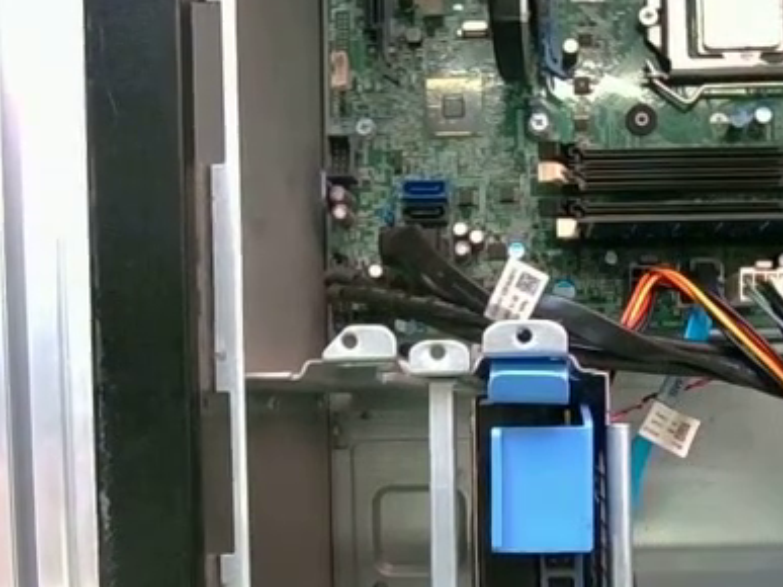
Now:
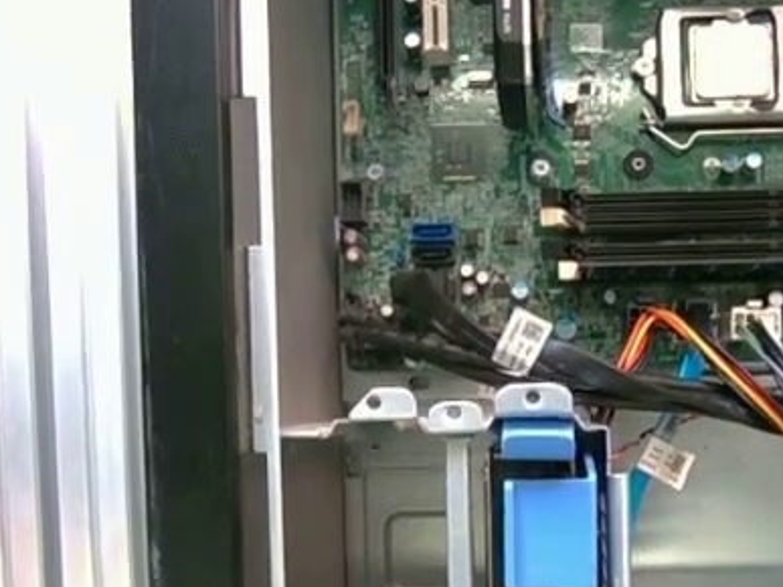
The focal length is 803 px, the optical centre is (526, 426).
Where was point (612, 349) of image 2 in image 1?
[613, 313]
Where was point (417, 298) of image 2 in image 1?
[407, 253]
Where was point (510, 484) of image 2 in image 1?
[498, 431]
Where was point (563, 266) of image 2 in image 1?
[561, 223]
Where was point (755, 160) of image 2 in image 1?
[765, 116]
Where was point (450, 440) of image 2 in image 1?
[432, 383]
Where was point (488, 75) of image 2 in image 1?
[483, 25]
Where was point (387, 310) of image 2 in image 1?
[376, 271]
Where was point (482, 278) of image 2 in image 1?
[476, 237]
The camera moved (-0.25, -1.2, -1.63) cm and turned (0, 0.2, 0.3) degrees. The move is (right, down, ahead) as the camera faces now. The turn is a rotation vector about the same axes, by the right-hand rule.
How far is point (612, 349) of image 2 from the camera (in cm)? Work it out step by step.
Same point in image 1: (613, 313)
Lens distortion: small
Without the rotation = (613, 313) rotated by (0, -0.2, -0.3) degrees = (610, 313)
Disparity in y = 313 - 349 = -36 px
Pixels from centre = 313 - 426 = -113 px
Depth = (focal length × move down - pixels from centre × move ahead) / disparity = (803 × (-1.2) - (-113) × (-1.63)) / (-36) = (-963.6 - 184.19) / (-36) = -1147.79 / (-36) = 31.9 cm
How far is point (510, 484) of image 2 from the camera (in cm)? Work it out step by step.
Same point in image 1: (498, 431)
Lens distortion: small
Without the rotation = (498, 431) rotated by (0, -0.2, -0.3) degrees = (495, 431)
Disparity in y = 431 - 484 = -53 px
Pixels from centre = 431 - 426 = 5 px
Depth = (focal length × move down - pixels from centre × move ahead) / disparity = (803 × (-1.2) - 5 × (-1.63)) / (-53) = (-963.6 - (-8.15)) / (-53) = -955.45 / (-53) = 18.0 cm
